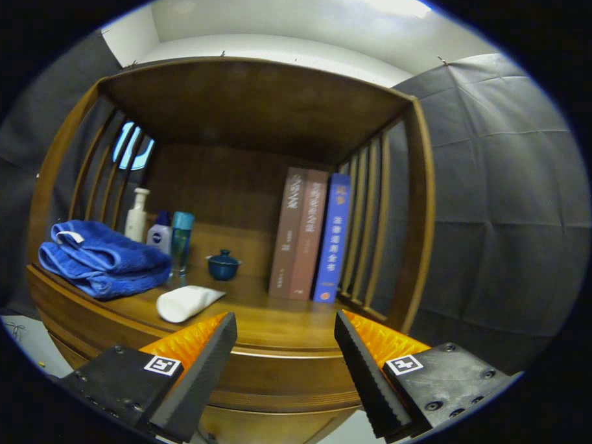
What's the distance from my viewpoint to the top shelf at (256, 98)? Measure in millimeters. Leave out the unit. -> 295
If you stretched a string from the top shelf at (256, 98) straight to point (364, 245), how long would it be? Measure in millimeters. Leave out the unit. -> 339
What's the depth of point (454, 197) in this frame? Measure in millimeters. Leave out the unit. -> 632
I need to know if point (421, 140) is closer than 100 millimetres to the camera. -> No.
